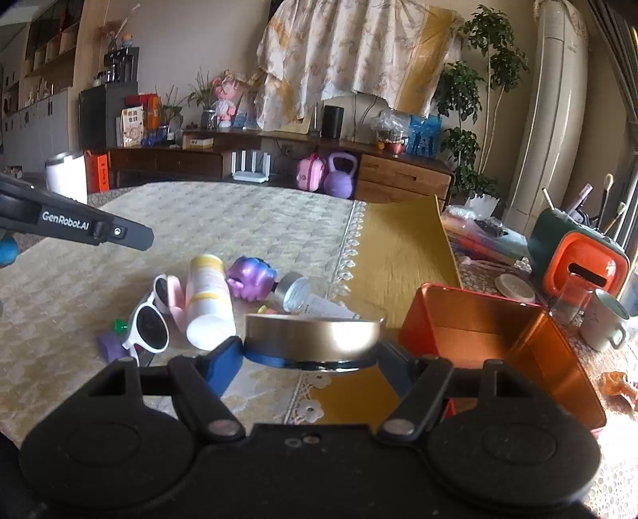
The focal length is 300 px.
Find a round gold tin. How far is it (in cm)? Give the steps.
Position in the image: (313, 337)
Edges: (310, 370), (313, 318)
Span in pixels = sqrt((313 - 310)^2 + (370 - 318)^2) = 52 px
Actual span ≈ 2.1 cm
Distance from the camera = focal length * actual span / span in pixels = 300 * 2.1 / 52 = 12.1 cm
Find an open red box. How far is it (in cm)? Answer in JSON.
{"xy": [503, 343], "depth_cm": 30.2}
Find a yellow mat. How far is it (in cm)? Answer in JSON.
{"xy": [399, 248], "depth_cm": 49.1}
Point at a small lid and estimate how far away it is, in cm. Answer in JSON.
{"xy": [514, 288], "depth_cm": 41.2}
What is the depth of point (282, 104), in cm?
166.6
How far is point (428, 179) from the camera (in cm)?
145.7
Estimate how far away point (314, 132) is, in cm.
177.7
